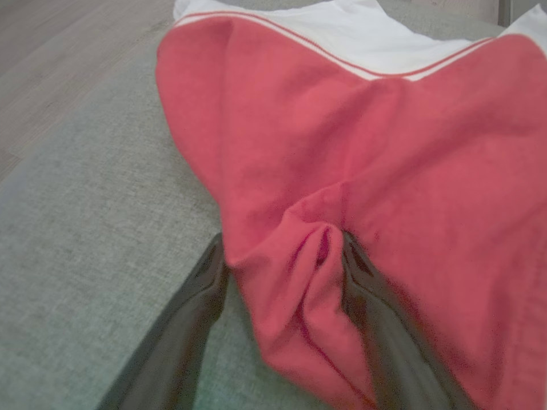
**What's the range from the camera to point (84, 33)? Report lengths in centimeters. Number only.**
85.6

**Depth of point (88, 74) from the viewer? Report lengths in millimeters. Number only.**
766

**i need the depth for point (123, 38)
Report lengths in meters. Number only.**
0.846

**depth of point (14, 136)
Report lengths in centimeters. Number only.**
64.7

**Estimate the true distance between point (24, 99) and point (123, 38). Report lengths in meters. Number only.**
0.322

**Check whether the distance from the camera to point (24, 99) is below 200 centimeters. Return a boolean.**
true

